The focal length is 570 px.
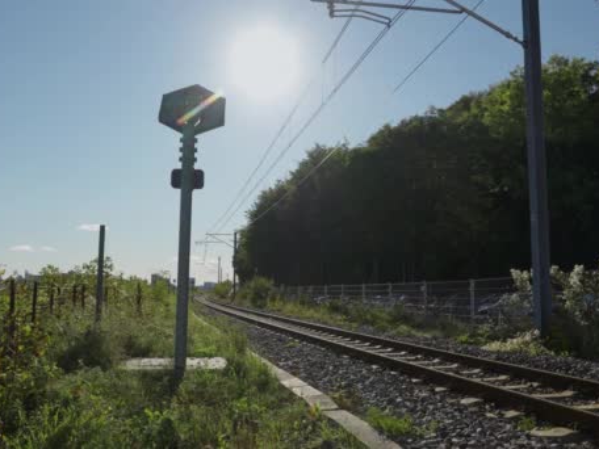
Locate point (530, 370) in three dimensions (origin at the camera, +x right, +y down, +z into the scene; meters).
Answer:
(3.46, 2.20, 8.52)

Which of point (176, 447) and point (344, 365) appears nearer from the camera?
point (176, 447)

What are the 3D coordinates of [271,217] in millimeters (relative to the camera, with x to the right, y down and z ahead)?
(-3076, -789, 62000)

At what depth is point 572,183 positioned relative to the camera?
4056cm

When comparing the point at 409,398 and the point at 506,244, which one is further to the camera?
the point at 506,244

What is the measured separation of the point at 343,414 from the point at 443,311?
14.7 meters

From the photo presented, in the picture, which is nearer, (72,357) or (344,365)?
(72,357)

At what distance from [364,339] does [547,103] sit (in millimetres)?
41332

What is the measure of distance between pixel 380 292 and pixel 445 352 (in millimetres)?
15106

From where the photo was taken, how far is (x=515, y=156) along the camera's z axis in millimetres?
45092

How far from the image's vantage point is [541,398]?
270 inches

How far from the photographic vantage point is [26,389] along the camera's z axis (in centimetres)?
573

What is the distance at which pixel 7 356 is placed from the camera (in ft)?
19.0

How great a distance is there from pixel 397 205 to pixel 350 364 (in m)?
34.2

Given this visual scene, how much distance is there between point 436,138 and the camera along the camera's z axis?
43.9 meters

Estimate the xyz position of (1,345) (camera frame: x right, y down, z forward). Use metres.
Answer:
(-3.00, 1.23, 5.73)

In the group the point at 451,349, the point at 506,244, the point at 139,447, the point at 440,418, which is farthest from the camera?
the point at 506,244

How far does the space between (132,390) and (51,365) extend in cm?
111

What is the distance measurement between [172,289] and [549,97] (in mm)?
35565

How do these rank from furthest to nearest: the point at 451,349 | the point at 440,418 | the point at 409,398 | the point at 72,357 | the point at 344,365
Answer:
the point at 451,349 → the point at 344,365 → the point at 72,357 → the point at 409,398 → the point at 440,418

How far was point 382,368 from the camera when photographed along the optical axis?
10390 millimetres

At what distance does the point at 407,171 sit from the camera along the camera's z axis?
43.8 meters

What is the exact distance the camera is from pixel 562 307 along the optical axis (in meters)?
13.6
